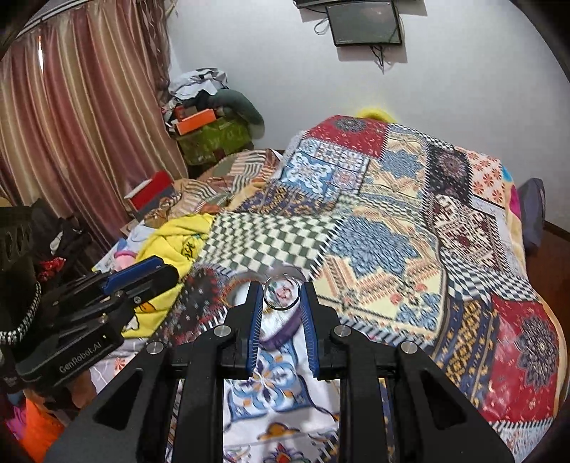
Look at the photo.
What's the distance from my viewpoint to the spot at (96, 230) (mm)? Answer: Close to 1303 millimeters.
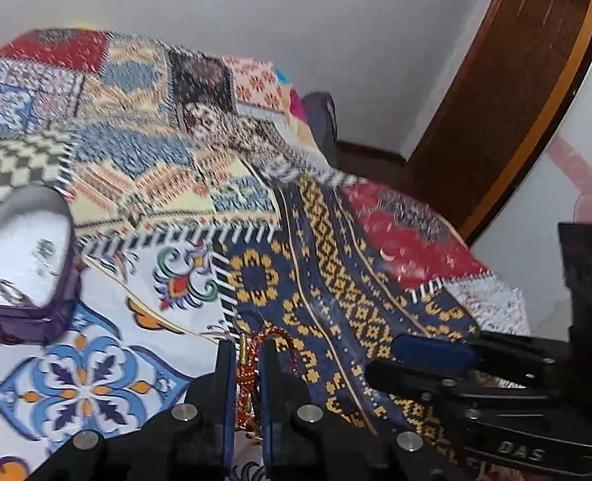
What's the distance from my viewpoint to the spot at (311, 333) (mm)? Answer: Close to 225 millimeters.
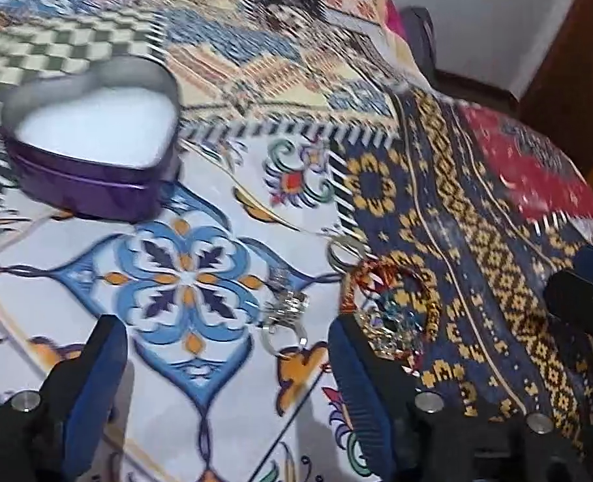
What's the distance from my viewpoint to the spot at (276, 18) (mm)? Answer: Close to 550 millimeters.
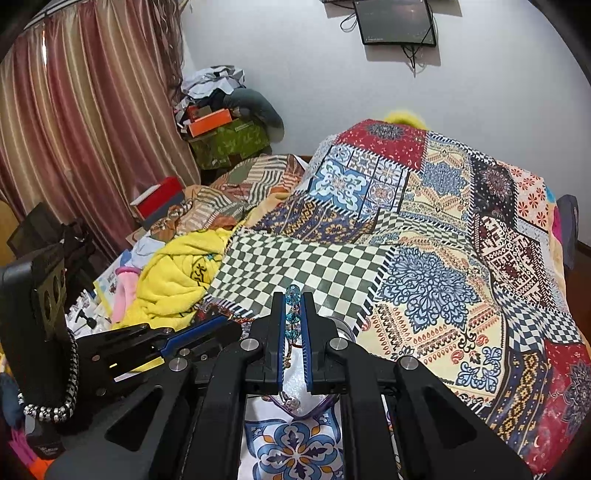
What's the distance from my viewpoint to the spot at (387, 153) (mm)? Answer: Close to 515 millimeters.
